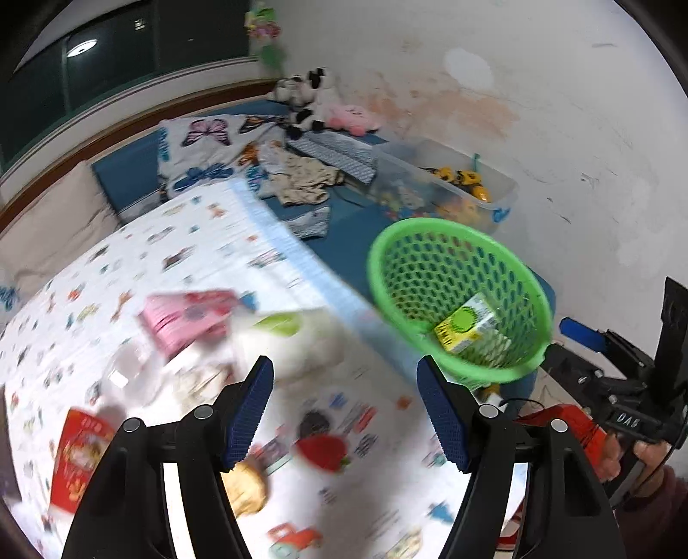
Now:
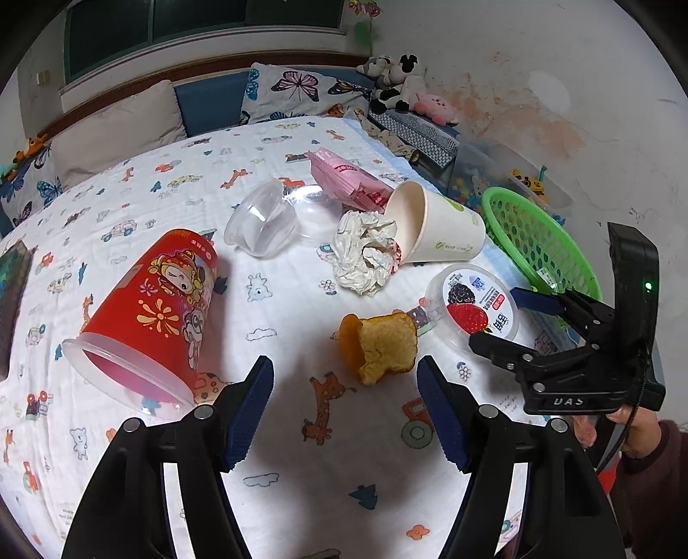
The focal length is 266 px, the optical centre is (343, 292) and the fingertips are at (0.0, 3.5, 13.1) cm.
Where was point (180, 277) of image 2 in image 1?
[83, 458]
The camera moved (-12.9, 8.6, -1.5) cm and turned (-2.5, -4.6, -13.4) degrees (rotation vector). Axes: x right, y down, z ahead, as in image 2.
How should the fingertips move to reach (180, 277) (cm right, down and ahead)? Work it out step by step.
Same point in image 1: (83, 458)
Lens distortion: too large to triangulate
Depth by eye ≈ 13.3 cm
Right of the camera ≈ -9.5 cm
Down from the camera ≈ -0.8 cm
Offset = (right, down, depth) - fingertips = (-9.5, -0.8, 13.3) - (0.0, 3.5, 13.1) = (-9.5, -4.3, 0.2) cm
Between the fingers? no
